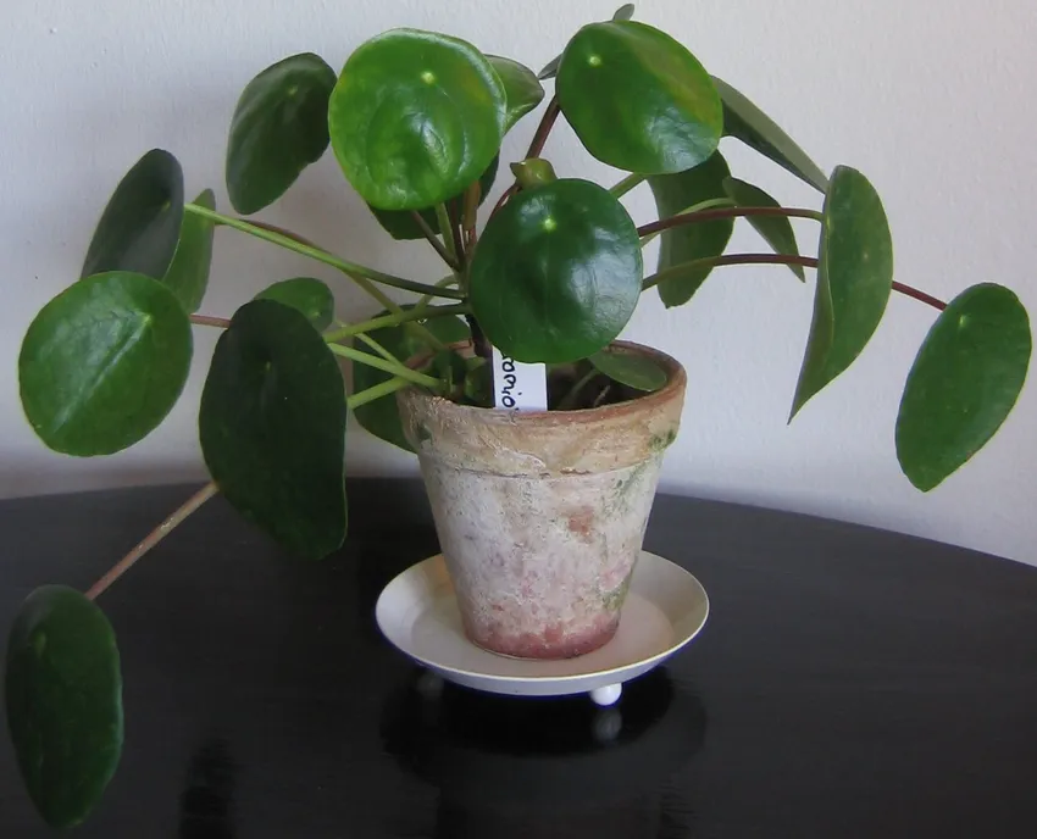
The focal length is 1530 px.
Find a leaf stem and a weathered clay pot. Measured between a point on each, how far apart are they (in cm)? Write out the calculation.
Leaf stem: at (151, 539), depth ~ 59.2 cm
Weathered clay pot: at (543, 511), depth ~ 66.3 cm
Difference in the image plane ~ 15.3 cm
Depth difference = 66.3 - 59.2 = 7.1 cm
Straight-line distance = sqrt(difference in the image plane**2 + depth difference**2) = sqrt(15.3**2 + 7.1**2) = 16.9 cm
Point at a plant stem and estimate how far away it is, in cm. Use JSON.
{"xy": [319, 253], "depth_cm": 65.6}
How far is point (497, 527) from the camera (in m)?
0.672
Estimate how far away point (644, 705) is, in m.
0.696
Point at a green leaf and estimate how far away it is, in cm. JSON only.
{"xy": [278, 427], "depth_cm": 54.5}
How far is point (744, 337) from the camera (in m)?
0.928
